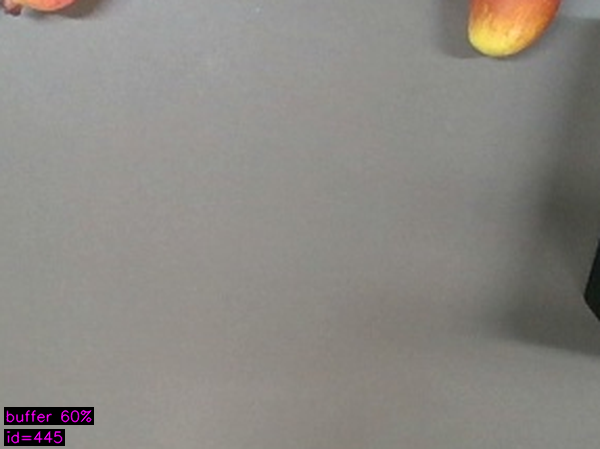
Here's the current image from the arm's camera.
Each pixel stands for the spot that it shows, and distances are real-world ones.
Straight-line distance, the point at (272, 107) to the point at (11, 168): 0.213 metres.
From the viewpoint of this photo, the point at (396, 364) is 0.659 metres away.
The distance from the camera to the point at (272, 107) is 0.619 metres.
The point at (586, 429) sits 0.668 metres from the camera.
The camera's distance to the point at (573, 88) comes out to 0.615 metres.
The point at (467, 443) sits 0.671 metres from the camera.
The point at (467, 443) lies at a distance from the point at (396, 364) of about 0.090 metres.
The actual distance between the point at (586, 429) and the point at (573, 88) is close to 0.275 metres.
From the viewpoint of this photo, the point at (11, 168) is 0.633 metres away.
